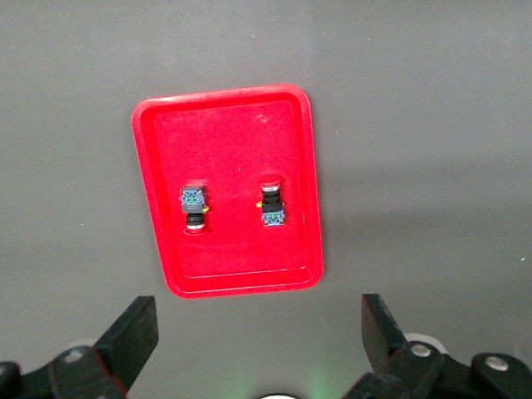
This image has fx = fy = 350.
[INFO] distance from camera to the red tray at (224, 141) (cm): 55.1
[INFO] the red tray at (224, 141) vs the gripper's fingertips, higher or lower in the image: higher
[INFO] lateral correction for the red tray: left
